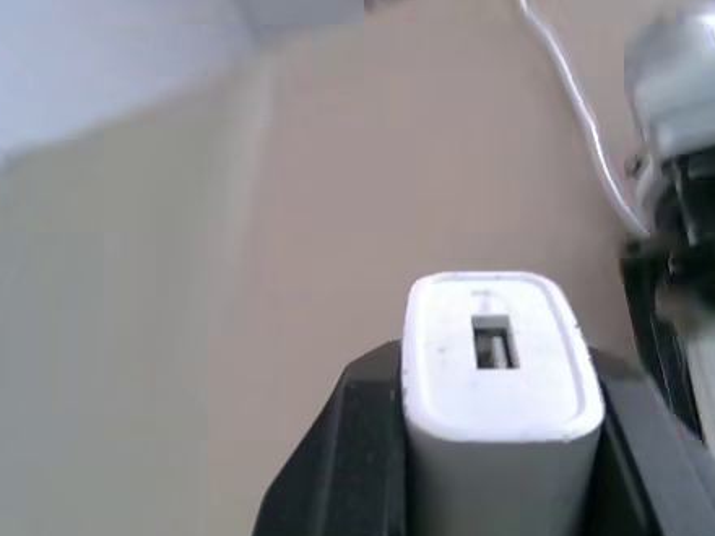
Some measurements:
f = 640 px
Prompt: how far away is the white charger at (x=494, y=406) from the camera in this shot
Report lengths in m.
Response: Its depth is about 0.066 m.

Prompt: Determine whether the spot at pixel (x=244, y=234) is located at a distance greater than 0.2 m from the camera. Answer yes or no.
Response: Yes.

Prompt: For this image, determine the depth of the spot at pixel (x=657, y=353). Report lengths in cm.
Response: Somewhere near 22.5 cm.

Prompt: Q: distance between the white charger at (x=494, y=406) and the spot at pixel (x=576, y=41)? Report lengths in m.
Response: roughly 0.392 m

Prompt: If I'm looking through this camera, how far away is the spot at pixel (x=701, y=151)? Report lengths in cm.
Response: Looks like 21.9 cm.

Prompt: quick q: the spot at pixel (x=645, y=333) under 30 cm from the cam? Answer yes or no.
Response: Yes.

